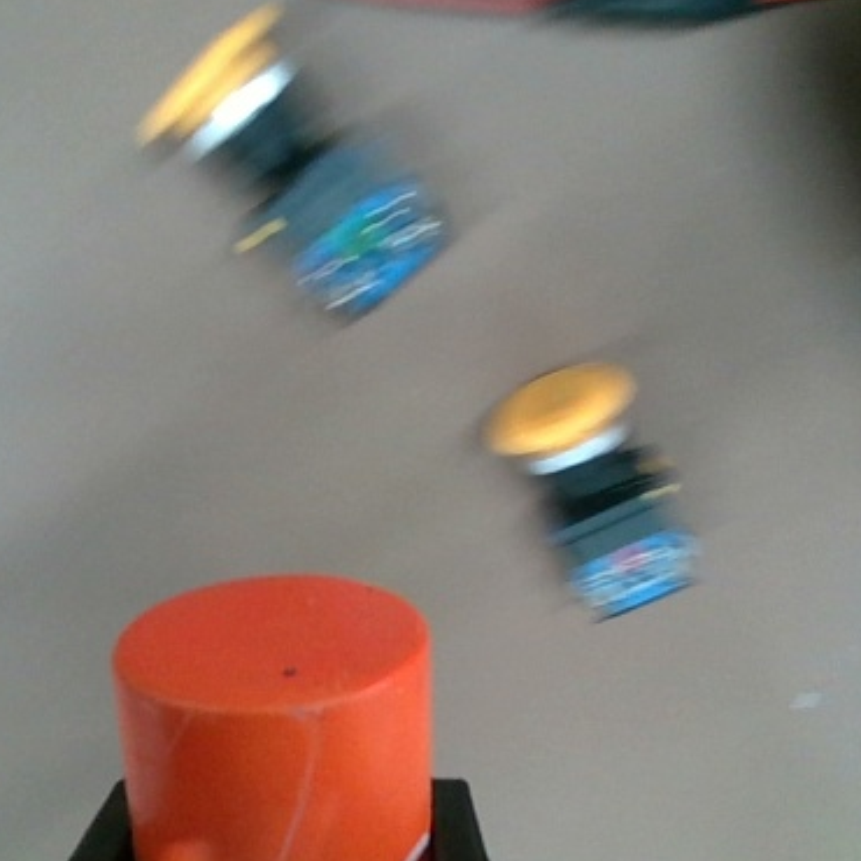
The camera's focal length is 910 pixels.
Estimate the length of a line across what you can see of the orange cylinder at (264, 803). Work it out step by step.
Physical span: about 4.3 cm
Edges: (131, 803), (429, 803)
Span in the image = 429 - 131 = 298 px
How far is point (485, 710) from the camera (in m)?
0.347
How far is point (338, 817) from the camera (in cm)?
12.0
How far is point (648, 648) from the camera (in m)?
0.337
